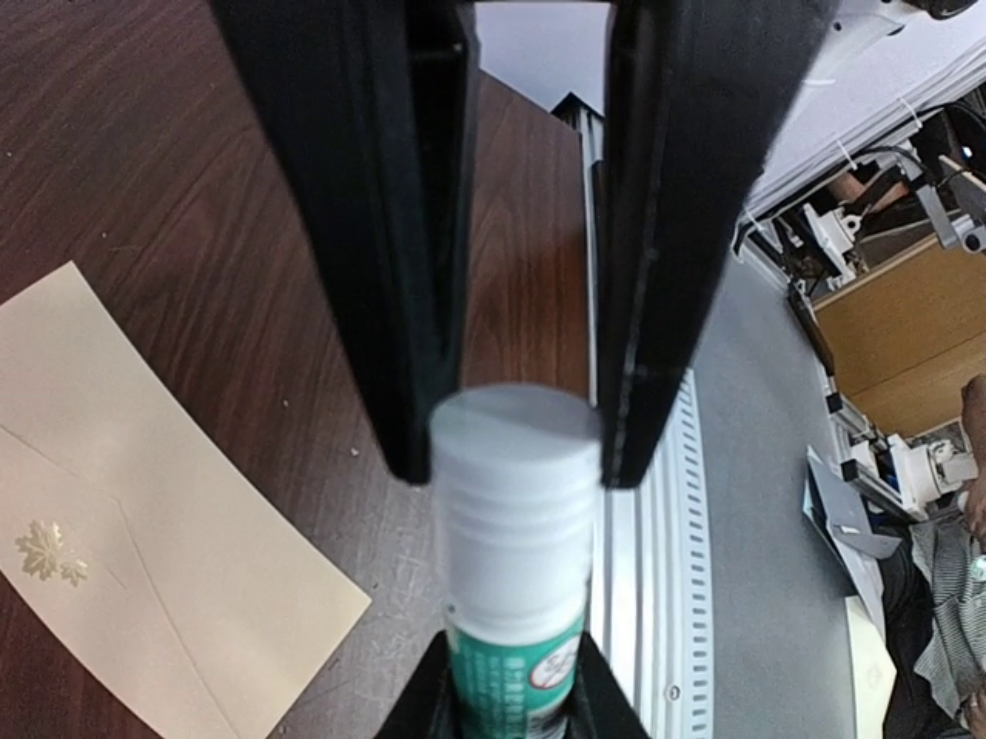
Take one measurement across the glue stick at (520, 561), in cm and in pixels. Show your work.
Real span ≈ 1.8 cm
Edges: (438, 561), (590, 561)
Apparent span = 590 − 438 = 152 px
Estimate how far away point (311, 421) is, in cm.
23.8
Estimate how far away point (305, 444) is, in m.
0.23
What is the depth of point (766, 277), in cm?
72.7
